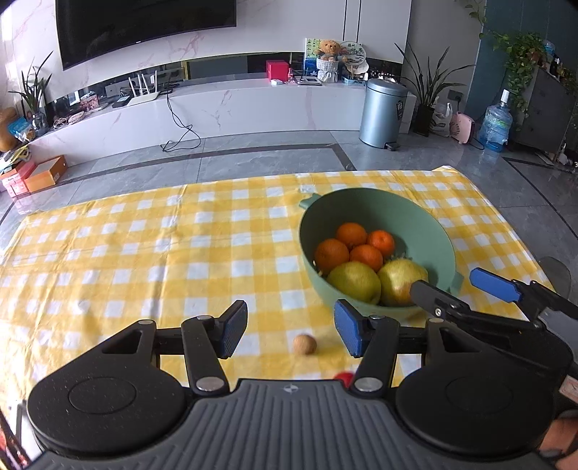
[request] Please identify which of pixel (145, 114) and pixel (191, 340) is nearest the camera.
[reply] pixel (191, 340)
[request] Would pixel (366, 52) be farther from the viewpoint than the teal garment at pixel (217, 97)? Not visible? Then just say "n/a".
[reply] n/a
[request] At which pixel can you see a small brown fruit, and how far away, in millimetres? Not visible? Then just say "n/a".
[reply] (304, 344), 272 mm
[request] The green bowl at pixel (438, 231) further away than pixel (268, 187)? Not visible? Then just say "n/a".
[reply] No
